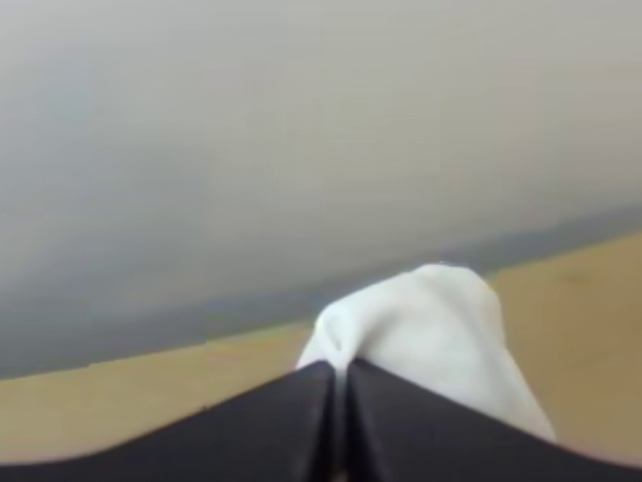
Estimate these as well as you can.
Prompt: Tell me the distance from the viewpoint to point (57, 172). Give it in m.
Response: 0.587

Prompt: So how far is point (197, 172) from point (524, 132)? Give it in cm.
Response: 39.4

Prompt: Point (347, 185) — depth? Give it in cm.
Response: 71.0

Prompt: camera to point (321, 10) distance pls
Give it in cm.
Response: 55.9

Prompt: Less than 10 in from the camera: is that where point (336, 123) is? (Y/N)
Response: N

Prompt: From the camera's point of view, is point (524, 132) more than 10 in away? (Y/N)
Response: Y

